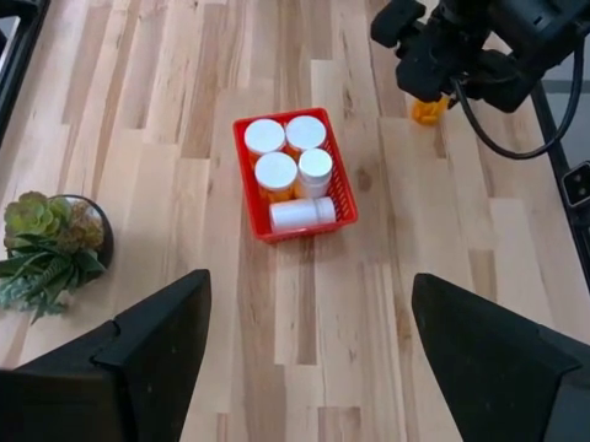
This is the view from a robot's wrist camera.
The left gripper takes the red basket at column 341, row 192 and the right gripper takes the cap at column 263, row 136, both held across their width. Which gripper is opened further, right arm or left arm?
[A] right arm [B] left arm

B

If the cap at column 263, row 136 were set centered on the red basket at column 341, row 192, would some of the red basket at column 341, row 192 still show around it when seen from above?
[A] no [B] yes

B

